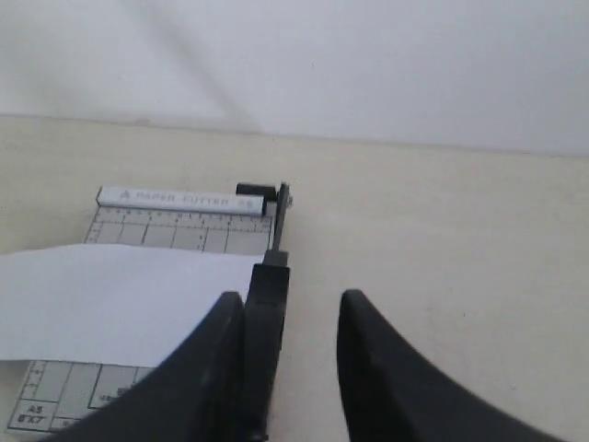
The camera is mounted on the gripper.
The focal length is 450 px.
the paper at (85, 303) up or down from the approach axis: Down.
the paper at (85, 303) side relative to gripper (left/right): Left.
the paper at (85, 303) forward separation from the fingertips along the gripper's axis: 23 cm.
